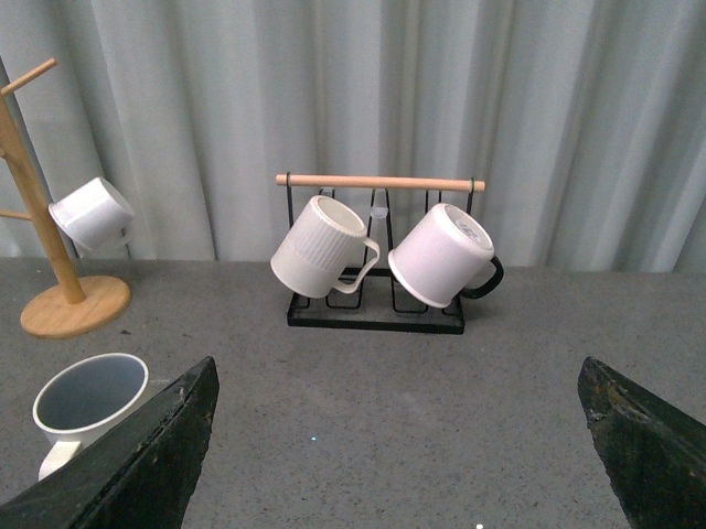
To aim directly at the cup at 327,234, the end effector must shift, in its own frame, down.
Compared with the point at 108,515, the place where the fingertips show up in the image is higher.
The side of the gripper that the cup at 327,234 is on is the left.
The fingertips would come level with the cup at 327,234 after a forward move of 36 centimetres.
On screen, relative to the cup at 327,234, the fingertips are lower.
